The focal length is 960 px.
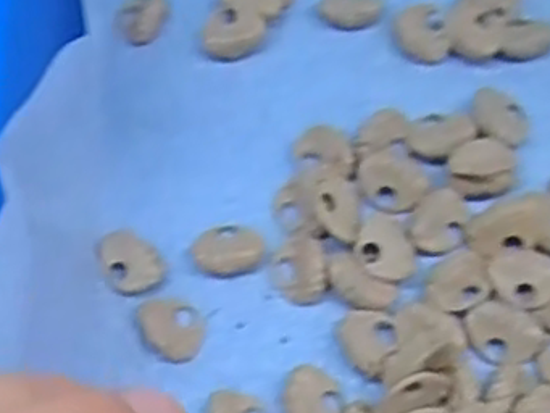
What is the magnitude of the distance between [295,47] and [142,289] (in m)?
0.11

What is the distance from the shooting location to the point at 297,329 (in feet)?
1.02

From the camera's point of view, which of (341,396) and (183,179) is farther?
(183,179)

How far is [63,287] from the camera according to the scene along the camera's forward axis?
0.29 metres

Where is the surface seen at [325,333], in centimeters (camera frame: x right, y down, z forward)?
(1.6, 4.1, 31.0)

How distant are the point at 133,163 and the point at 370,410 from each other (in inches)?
4.62

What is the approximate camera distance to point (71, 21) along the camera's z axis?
306 millimetres

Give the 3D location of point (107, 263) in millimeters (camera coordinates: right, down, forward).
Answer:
(-56, 19, 318)

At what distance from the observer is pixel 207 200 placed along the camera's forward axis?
329 millimetres

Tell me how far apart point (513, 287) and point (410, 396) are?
2.05 inches

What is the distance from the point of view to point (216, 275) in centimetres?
31.9

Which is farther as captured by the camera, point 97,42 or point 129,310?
point 97,42

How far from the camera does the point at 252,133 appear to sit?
1.118 ft

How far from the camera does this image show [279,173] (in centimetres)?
33.2

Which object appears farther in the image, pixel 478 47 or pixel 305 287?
pixel 478 47

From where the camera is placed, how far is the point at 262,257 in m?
0.32

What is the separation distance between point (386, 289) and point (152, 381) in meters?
0.08

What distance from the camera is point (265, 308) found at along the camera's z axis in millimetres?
315

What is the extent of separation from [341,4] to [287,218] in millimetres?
86

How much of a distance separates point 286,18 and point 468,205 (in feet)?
0.32

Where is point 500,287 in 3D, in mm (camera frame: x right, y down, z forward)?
(72, 26, 311)
